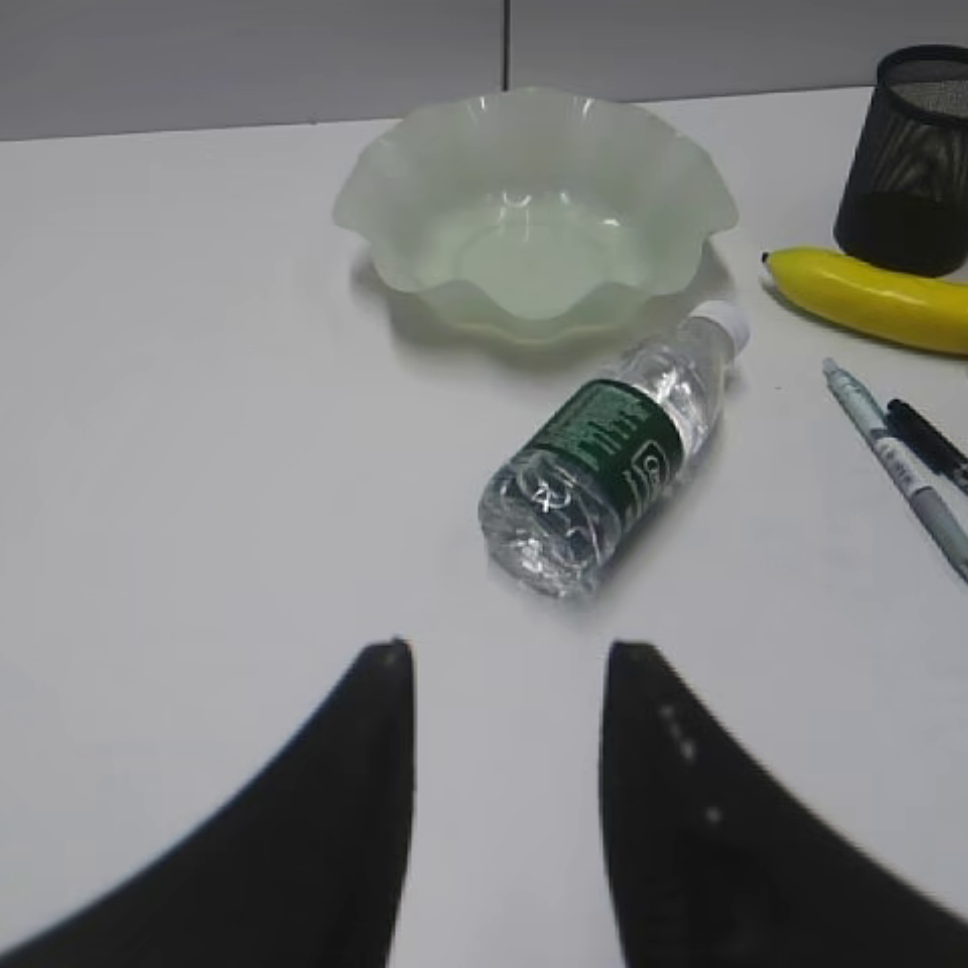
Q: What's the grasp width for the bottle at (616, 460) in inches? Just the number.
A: 2.5
